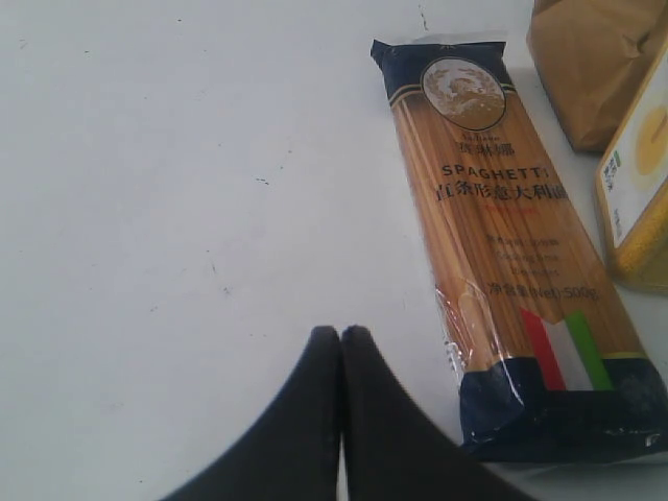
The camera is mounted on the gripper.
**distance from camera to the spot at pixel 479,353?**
about 17.2 cm

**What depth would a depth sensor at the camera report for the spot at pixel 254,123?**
about 35.9 cm

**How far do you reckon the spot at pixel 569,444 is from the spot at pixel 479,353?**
about 3.6 cm

